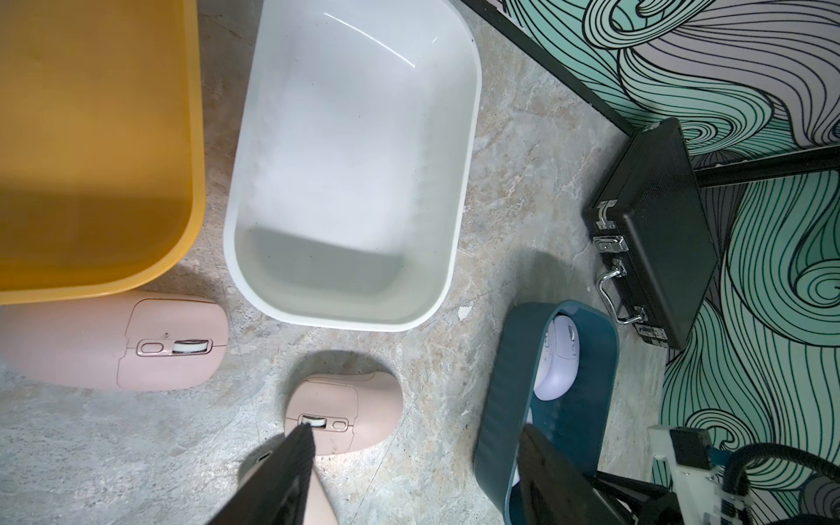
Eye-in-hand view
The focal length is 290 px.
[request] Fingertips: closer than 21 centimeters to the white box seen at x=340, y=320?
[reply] yes
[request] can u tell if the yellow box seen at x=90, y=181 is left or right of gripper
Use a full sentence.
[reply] To reach the yellow box seen at x=90, y=181, the hand has to go left.
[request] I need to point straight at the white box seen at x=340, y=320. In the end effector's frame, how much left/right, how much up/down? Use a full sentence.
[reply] To center the white box seen at x=340, y=320 on the tool axis, the gripper moves 5.1 centimeters to the left and 3.3 centimeters down.
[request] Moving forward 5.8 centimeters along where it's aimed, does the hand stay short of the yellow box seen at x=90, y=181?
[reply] yes
